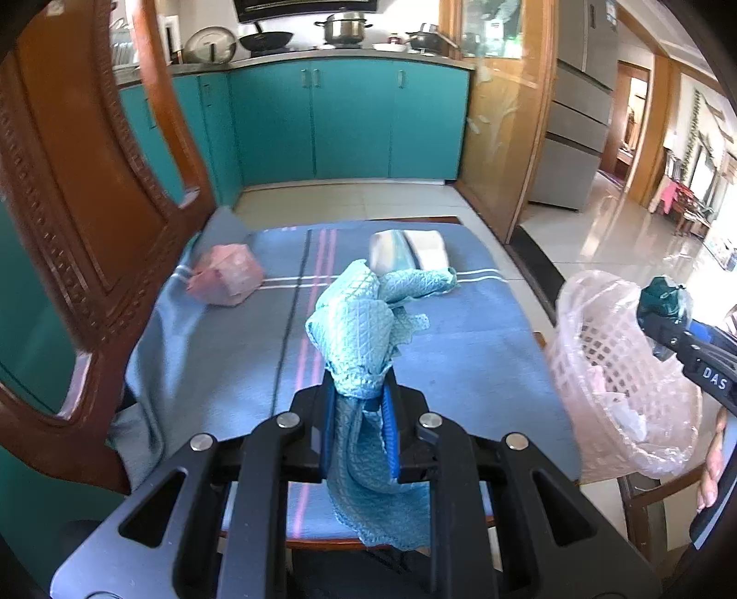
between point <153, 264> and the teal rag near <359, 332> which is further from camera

Point <153, 264>.

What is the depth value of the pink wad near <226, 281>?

0.299 metres.

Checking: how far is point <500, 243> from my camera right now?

1.194 metres.

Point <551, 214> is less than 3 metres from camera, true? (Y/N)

Y.

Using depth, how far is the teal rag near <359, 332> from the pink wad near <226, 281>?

0.246 metres.

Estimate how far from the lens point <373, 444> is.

0.097 metres.

